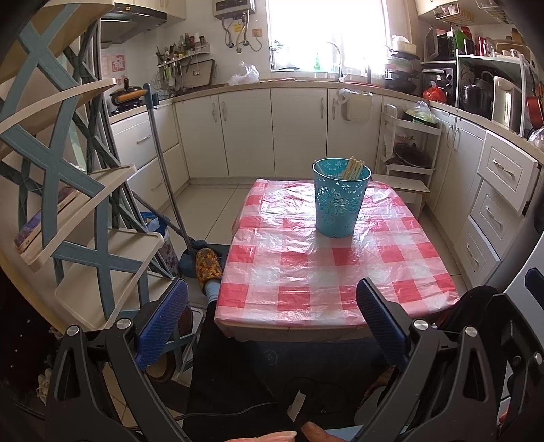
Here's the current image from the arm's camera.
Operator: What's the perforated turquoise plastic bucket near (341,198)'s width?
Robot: 11.0 centimeters
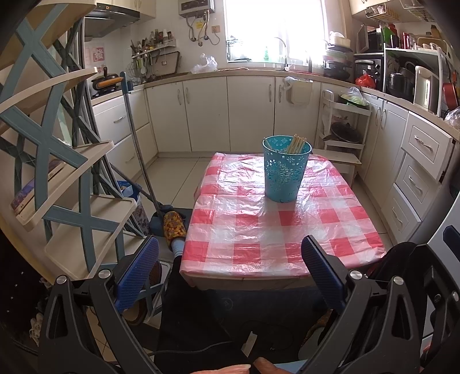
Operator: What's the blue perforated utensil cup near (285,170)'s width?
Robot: 11.1 centimeters
